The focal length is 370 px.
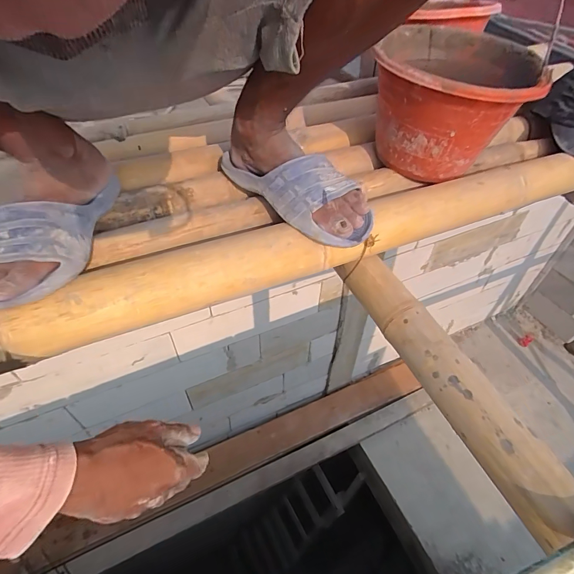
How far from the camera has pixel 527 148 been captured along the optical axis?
2.220 ft

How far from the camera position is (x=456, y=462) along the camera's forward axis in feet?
5.918

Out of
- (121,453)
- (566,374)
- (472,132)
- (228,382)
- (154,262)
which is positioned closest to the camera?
(121,453)

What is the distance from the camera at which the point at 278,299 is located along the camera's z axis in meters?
1.356

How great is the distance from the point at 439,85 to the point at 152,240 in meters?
0.400

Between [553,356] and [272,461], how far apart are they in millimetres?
1768

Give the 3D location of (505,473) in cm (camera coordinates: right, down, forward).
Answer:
(21.3, 18.2, 35.8)

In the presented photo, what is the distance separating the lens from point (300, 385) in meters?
1.896

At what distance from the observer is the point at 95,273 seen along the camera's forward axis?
39.4 centimetres

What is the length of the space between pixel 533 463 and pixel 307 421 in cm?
165.9

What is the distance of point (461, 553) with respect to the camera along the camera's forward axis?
1.554m

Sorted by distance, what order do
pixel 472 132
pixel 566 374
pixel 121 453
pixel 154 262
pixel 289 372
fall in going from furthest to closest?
pixel 566 374
pixel 289 372
pixel 472 132
pixel 154 262
pixel 121 453

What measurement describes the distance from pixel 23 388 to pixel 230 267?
102.4cm

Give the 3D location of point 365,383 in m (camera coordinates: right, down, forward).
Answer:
(0.446, 0.546, 2.067)

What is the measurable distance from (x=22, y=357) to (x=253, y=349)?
1.159 m

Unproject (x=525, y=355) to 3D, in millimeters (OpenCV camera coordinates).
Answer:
(1445, 414, 2214)

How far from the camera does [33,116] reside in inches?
15.00

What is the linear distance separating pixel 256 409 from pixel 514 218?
5.001 feet

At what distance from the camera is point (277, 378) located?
5.753 feet

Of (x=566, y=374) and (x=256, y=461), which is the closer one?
(x=256, y=461)

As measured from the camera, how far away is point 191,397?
151.7 centimetres

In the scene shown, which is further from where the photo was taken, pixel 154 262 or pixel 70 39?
pixel 154 262

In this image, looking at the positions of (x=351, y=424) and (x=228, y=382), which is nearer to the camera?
(x=228, y=382)
